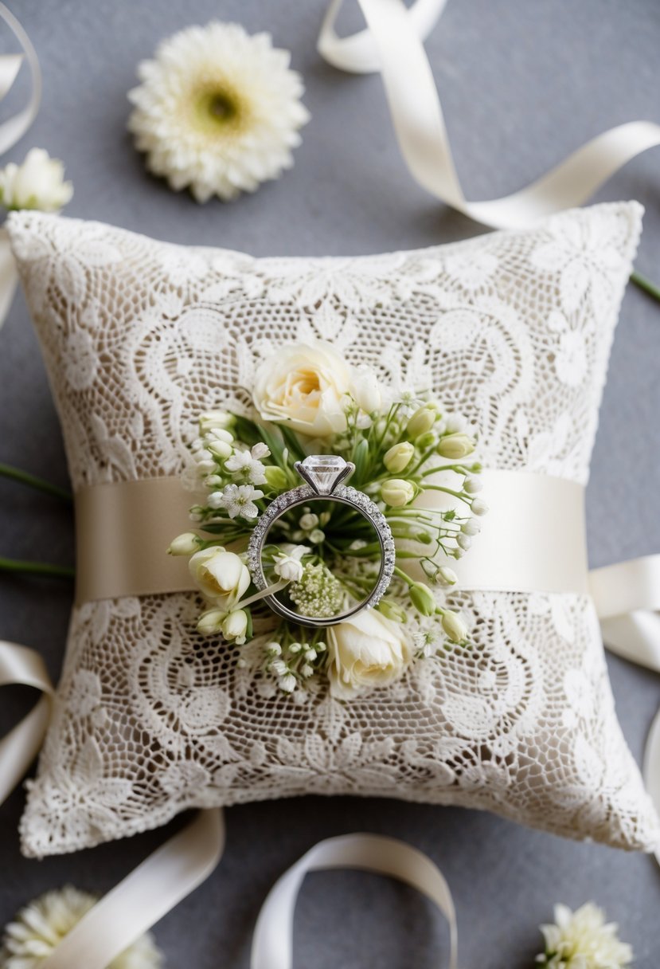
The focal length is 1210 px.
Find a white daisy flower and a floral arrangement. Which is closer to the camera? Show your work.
White daisy flower: at (218, 111), depth ≈ 30.2 cm
Floral arrangement: at (328, 530), depth ≈ 24.6 cm
Depths: 24.6 < 30.2
Closer: floral arrangement
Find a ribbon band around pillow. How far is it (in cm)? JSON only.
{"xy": [494, 563], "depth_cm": 25.4}
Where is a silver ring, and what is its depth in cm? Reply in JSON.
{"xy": [326, 489], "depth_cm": 22.4}
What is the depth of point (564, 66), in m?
0.322
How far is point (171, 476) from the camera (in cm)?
25.4
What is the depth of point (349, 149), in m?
0.318
